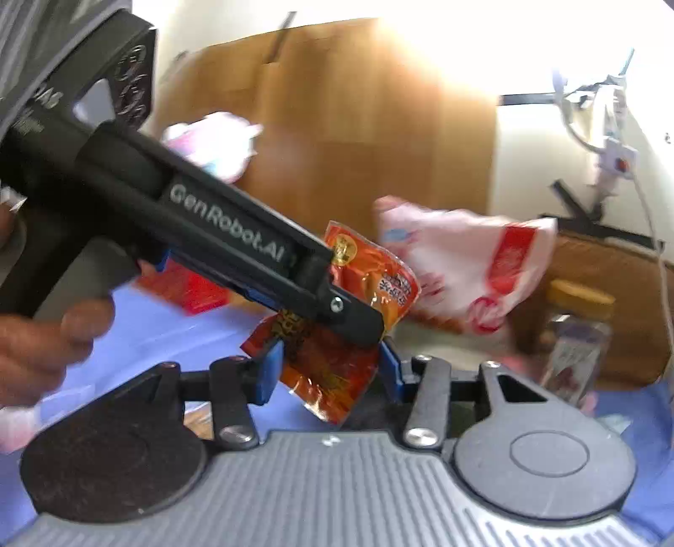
Depth to point (234, 341), please. Tell me briefly.
411 millimetres from the camera.
what is distance of point (536, 128) to the camera
Tell me briefly.
Approximately 339 millimetres.
how much deeper in the frame is point (221, 351) than point (311, 253)
Tell me briefly.
Looks like 282 millimetres.
Of point (516, 171) and point (317, 216), which lies nearer to the camera? Answer in a sentence.
I'd say point (516, 171).
Give the depth of point (214, 119) relative to the camera. Tell me briefly.
Roughly 462 millimetres.
Based on this photo, what's the distance between point (536, 128) and point (516, 171)? Answer in a sentence.
I'd say 76 millimetres.
how far away is point (317, 216) from point (221, 351)
Answer in a sentence.
It comes to 256 millimetres.
